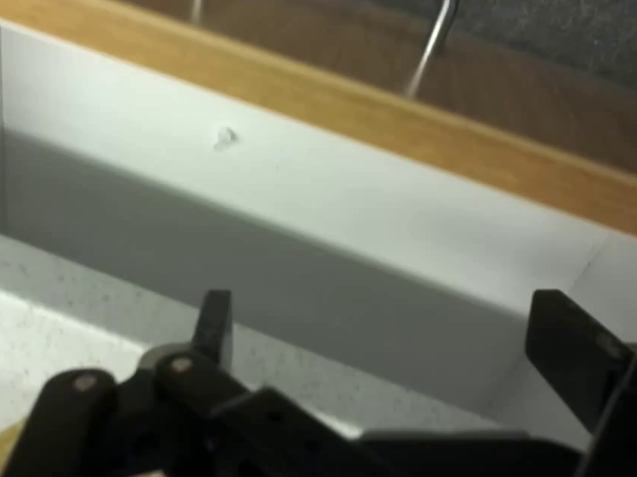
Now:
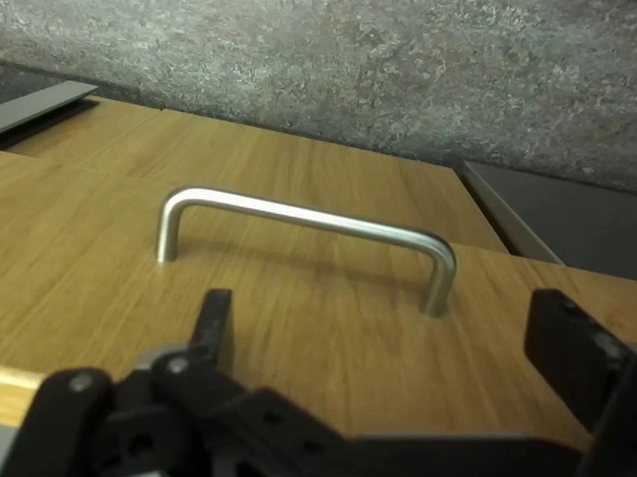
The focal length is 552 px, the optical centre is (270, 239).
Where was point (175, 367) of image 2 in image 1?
on the gripper
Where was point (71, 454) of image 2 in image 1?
on the gripper
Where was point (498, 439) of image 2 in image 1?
on the gripper
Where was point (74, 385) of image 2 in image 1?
on the gripper
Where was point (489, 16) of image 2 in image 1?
out of view
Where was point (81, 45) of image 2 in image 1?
out of view
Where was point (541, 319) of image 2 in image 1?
on the gripper
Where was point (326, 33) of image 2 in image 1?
out of view
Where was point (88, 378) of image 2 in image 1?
on the gripper
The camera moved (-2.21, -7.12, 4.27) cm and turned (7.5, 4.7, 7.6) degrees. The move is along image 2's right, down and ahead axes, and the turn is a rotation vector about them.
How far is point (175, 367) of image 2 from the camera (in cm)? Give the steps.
Match in image 1: it moves with the camera, so can't triangulate
Estimated depth ≈ 11.4 cm
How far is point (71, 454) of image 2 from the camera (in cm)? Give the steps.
Match in image 1: it moves with the camera, so can't triangulate
Estimated depth ≈ 8.9 cm
